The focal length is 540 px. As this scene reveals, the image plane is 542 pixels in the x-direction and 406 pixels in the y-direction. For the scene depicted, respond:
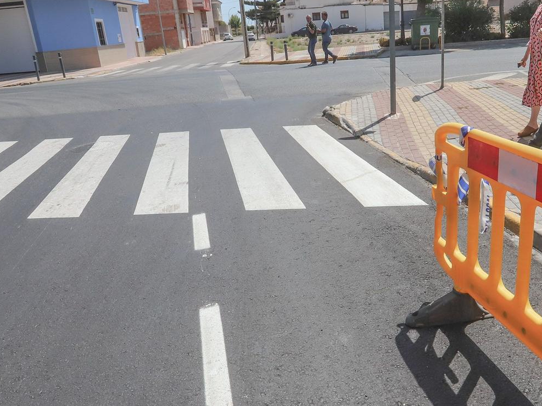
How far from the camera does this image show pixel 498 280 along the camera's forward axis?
2.78 m

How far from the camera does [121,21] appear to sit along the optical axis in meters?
37.4

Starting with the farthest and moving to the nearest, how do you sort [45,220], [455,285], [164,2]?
[164,2] → [45,220] → [455,285]

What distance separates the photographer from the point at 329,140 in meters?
8.35

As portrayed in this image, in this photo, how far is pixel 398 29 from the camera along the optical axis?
46.3 meters

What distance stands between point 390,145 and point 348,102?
399 centimetres

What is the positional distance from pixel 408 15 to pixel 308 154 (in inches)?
2318

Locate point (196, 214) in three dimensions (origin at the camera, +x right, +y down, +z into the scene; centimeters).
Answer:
(-73, 12, 563)

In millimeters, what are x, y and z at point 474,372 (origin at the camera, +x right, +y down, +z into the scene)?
(1076, 892, 2746)

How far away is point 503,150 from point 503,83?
33.3 feet

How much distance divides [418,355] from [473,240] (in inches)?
28.3

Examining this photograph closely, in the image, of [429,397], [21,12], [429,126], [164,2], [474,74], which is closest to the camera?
[429,397]

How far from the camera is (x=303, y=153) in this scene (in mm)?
7674

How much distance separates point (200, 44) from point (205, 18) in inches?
533

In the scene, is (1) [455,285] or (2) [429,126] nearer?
(1) [455,285]

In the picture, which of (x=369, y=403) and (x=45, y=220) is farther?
(x=45, y=220)

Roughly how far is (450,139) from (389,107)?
391cm

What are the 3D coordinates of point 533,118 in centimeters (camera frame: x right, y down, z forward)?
(335, -108, 662)

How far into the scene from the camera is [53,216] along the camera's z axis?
5995 millimetres

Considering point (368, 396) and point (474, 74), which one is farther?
point (474, 74)

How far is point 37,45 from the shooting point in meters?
30.9

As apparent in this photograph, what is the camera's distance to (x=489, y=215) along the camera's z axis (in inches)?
129

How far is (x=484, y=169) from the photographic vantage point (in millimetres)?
2813
